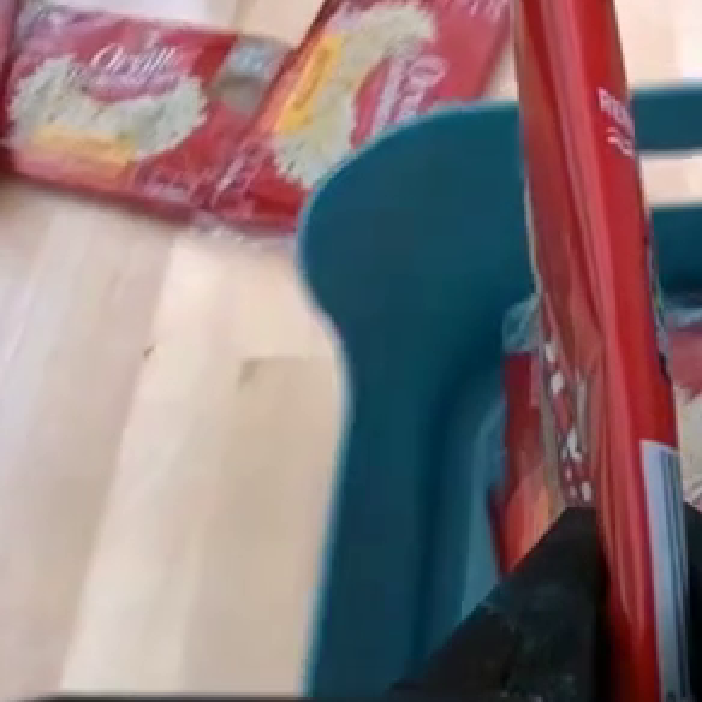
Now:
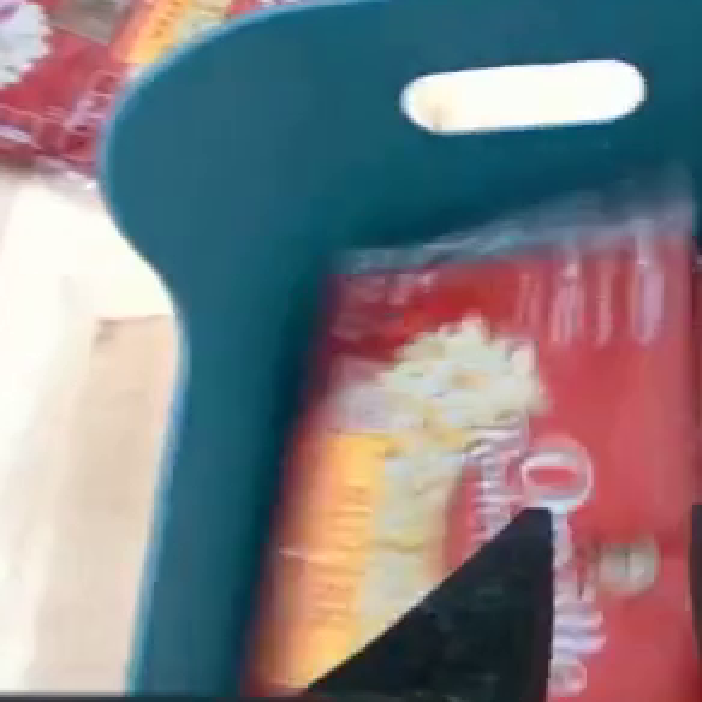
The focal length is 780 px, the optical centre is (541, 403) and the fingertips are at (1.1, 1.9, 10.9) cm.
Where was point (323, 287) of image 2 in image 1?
[484, 341]
